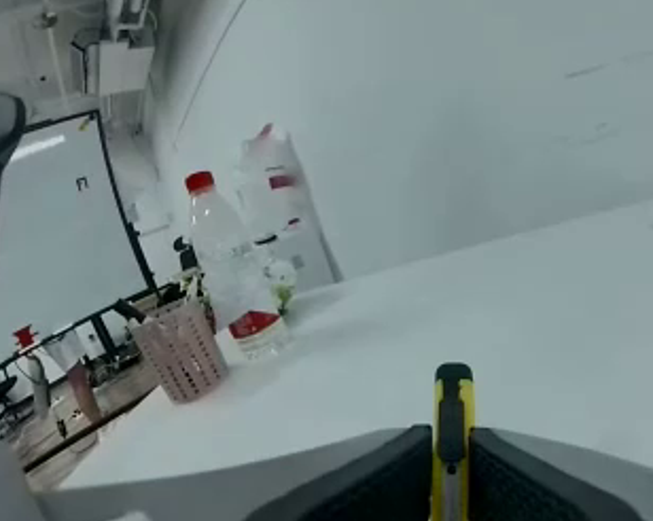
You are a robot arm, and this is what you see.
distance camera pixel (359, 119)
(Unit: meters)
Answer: ~1.104 meters
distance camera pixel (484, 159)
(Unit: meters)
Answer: ~0.757 meters
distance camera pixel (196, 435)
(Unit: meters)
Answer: ~0.279 meters
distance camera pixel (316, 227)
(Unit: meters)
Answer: ~1.579 meters
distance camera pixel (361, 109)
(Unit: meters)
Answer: ~1.079 meters
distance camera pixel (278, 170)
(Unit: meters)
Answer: ~1.501 meters
